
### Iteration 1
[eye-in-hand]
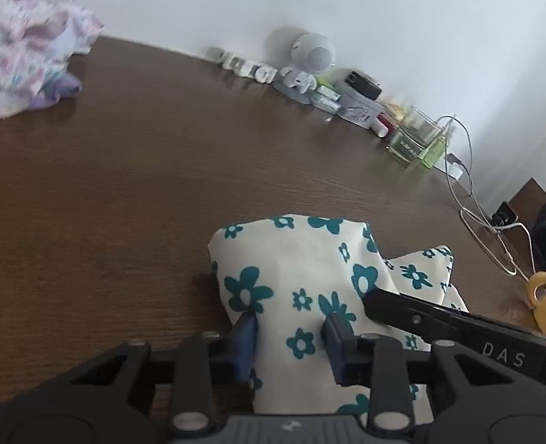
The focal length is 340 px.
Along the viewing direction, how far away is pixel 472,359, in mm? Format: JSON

{"result_mm": 76}

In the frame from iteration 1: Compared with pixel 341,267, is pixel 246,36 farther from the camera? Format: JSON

{"result": true}

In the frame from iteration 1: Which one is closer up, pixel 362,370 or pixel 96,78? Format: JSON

{"result": "pixel 362,370"}


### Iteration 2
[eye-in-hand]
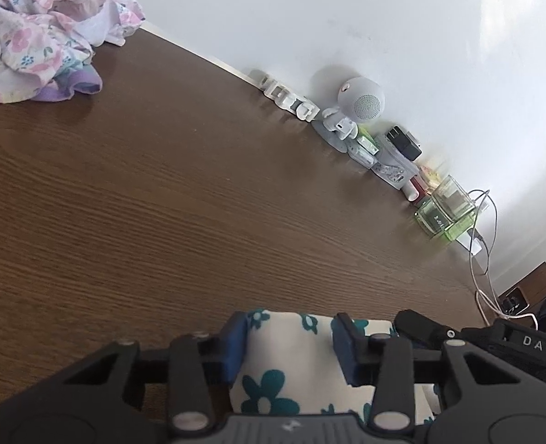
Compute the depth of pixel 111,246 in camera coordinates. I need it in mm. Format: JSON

{"result_mm": 169}

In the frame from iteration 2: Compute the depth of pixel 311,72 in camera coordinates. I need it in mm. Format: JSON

{"result_mm": 556}

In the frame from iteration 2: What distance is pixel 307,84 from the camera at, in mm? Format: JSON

{"result_mm": 573}


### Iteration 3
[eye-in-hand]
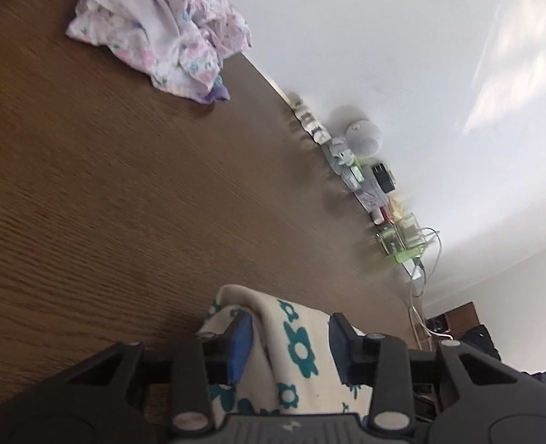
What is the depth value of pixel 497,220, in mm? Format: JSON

{"result_mm": 1134}

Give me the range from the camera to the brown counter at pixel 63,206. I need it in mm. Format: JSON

{"result_mm": 150}

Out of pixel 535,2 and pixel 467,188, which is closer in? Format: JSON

{"result": "pixel 535,2"}

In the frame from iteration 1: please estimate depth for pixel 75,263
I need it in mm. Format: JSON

{"result_mm": 167}

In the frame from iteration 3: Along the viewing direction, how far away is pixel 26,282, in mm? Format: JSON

{"result_mm": 117}

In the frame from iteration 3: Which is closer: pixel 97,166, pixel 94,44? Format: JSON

{"result": "pixel 97,166"}

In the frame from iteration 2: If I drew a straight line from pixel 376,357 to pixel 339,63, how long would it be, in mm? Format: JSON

{"result_mm": 562}

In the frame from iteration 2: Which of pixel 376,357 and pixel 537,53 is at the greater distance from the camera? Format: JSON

{"result": "pixel 537,53"}

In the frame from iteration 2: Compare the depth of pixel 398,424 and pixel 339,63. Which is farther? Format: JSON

{"result": "pixel 339,63"}

